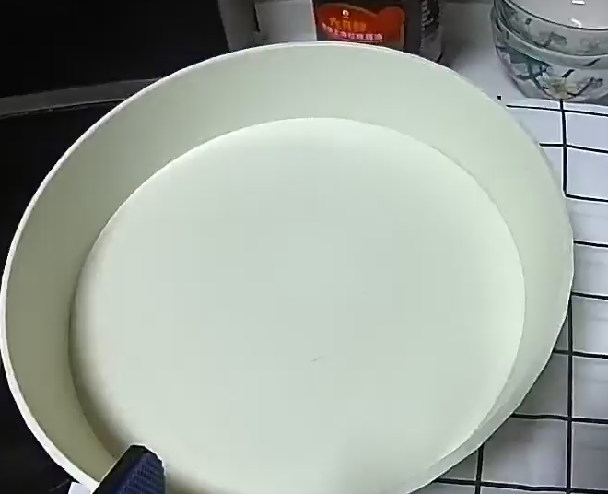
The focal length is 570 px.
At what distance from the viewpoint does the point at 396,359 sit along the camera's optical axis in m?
0.274

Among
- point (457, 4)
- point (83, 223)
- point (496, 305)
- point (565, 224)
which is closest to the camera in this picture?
point (565, 224)

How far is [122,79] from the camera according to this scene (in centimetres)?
48.4

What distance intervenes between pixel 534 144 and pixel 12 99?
19.75 inches

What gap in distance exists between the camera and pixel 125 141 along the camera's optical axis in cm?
35.1

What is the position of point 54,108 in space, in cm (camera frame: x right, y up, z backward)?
(-24.8, 13.8, -50.8)

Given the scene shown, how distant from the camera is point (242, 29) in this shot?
0.469m

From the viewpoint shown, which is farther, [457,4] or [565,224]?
[457,4]

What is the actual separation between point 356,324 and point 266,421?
0.068 metres

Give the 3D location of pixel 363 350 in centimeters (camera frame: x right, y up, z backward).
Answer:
(2.9, -5.2, -27.9)

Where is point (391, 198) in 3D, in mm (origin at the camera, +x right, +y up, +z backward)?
(52, 29, -335)

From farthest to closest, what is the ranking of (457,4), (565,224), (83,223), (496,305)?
(457,4)
(83,223)
(496,305)
(565,224)

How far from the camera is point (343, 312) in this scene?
0.965 feet

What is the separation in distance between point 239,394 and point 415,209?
0.483ft

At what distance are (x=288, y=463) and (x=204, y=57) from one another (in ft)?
1.107

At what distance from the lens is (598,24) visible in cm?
32.2

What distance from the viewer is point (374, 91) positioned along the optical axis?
1.167 feet

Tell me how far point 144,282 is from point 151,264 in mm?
13

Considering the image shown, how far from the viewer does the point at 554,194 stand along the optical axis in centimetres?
24.9

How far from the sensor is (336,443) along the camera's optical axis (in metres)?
0.252

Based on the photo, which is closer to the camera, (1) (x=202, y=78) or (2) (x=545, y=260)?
(2) (x=545, y=260)

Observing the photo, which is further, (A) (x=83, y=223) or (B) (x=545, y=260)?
(A) (x=83, y=223)

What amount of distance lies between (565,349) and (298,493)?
0.165 m
